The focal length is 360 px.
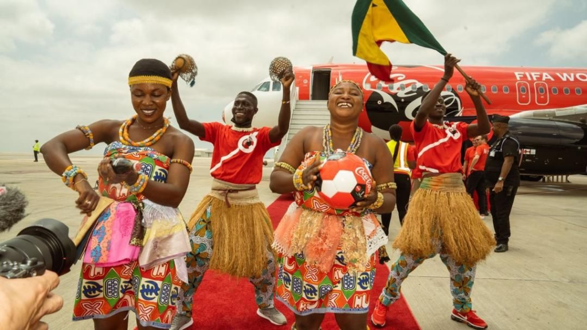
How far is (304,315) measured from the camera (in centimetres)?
198

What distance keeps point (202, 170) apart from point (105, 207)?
68.1 ft

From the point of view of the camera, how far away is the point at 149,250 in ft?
5.66

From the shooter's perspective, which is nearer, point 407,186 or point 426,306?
point 426,306

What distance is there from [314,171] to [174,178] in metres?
0.71

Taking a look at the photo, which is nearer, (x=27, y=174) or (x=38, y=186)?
(x=38, y=186)

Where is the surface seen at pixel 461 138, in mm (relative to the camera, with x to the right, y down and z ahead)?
(1461, -231, 3127)

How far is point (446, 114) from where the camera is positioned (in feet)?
41.0

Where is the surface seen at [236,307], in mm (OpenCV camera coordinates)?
(-508, 1270, 3211)

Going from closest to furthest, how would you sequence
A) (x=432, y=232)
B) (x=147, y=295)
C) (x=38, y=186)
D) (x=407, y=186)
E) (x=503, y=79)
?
(x=147, y=295) < (x=432, y=232) < (x=407, y=186) < (x=38, y=186) < (x=503, y=79)

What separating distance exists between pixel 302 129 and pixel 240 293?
6.59 ft

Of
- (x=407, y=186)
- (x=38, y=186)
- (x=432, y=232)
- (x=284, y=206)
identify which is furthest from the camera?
(x=38, y=186)

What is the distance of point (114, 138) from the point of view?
1960mm

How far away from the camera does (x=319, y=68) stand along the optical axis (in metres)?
13.3

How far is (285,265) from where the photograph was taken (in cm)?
207

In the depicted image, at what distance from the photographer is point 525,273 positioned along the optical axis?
4145 mm

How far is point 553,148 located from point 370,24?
10.8 m

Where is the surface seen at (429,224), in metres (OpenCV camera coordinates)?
(1.11, 0.49, 2.94)

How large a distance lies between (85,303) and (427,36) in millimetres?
2750

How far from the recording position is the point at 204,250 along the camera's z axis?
9.48 feet

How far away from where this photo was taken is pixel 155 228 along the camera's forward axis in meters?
1.77

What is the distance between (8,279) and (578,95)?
17.0 m

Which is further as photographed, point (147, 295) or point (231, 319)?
point (231, 319)
